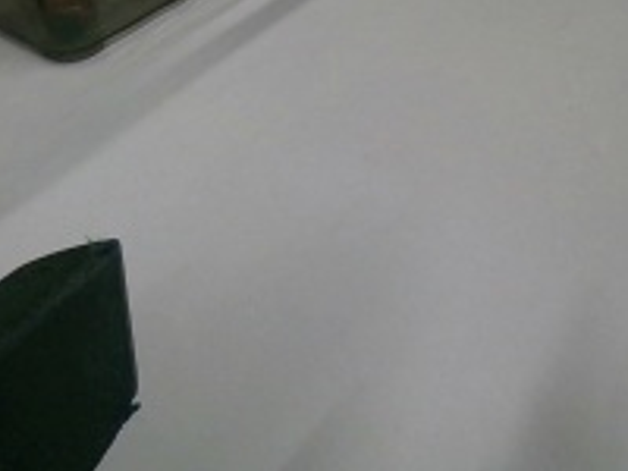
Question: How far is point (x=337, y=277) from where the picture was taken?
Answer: ~166 millimeters.

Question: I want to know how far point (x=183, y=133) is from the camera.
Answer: ~197 millimeters.

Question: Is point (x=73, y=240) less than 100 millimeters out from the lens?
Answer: No.

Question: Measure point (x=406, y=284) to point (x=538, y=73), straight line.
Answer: ~104 millimeters.

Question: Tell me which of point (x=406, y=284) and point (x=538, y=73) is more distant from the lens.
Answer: Point (x=538, y=73).

